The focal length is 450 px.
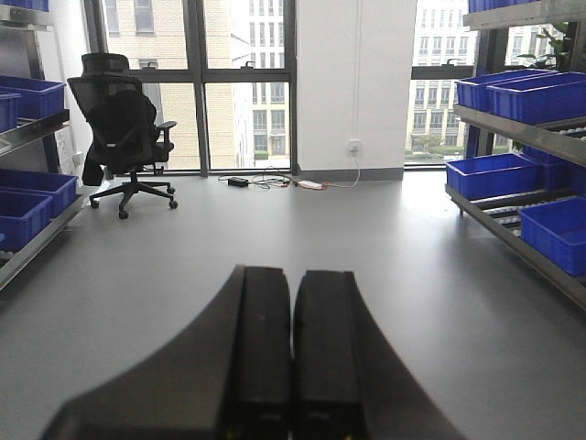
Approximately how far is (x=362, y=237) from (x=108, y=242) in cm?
145.3

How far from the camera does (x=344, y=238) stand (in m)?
2.61

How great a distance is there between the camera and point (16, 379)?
60.19 inches

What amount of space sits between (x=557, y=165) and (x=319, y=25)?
6.222 ft

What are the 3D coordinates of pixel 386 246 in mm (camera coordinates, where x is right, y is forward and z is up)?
(564, 2504, -260)

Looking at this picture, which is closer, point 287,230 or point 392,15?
point 287,230

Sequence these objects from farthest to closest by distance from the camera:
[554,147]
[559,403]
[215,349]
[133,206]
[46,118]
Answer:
[133,206] > [46,118] > [554,147] > [559,403] > [215,349]

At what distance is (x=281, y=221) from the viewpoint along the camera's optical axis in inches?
113.24

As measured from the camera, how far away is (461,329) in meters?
1.77

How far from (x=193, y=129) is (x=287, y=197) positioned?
3.706 ft

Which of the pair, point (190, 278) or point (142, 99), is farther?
point (142, 99)

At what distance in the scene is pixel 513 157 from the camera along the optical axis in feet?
9.08

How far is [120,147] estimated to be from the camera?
2911mm

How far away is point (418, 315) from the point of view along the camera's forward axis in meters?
1.87

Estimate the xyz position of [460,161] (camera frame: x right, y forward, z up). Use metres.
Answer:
(1.081, 2.808, 0.230)

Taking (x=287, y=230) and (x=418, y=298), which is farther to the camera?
(x=287, y=230)

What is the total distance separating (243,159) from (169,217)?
3.779 ft

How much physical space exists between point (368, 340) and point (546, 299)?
222.4 centimetres

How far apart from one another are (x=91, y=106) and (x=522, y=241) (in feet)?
8.45

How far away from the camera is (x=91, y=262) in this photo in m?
2.36

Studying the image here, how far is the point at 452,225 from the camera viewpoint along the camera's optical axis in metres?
2.77

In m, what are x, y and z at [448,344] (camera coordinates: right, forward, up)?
(0.605, 1.690, -0.538)

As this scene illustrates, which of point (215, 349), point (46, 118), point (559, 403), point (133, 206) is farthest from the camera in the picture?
point (133, 206)
